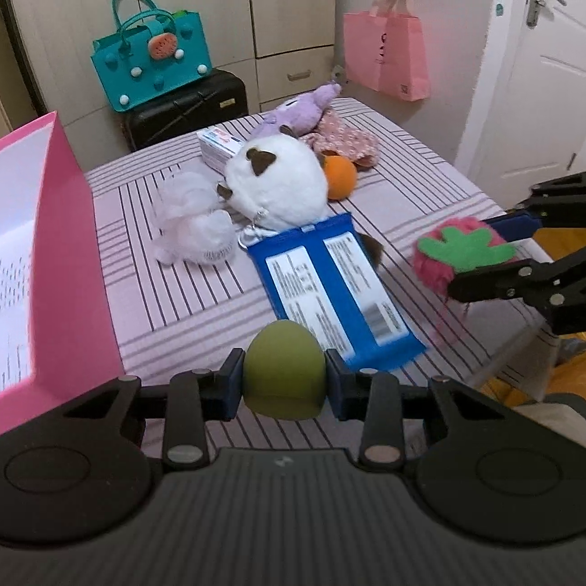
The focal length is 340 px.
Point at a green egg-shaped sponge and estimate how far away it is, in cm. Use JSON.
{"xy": [283, 367], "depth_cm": 13.5}
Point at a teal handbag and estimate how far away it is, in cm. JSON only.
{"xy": [143, 61], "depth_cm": 67.2}
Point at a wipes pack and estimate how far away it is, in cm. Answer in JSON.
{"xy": [321, 281], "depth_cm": 22.8}
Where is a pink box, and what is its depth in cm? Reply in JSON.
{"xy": [16, 334], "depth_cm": 22.2}
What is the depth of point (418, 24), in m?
0.667
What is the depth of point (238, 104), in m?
0.875
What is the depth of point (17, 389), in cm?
8.9
